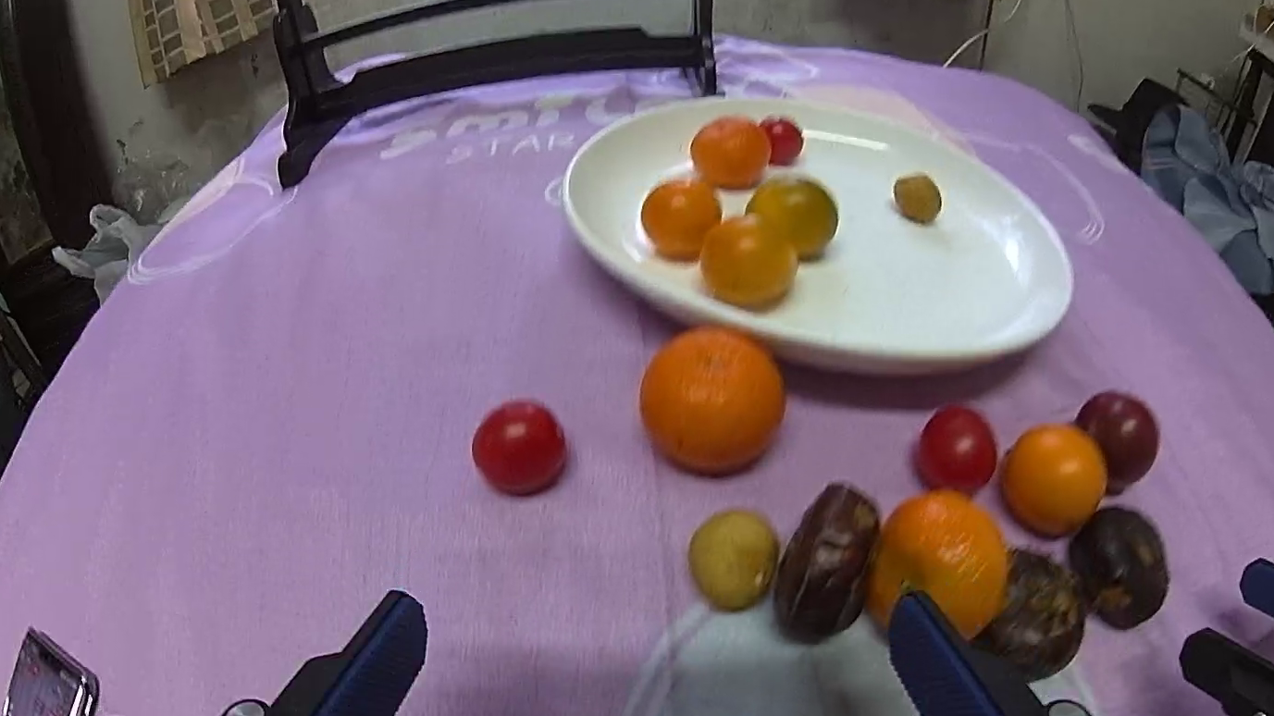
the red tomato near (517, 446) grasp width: 0.03 metres
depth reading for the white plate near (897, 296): 0.24 metres
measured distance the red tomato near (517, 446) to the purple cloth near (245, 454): 0.13 metres
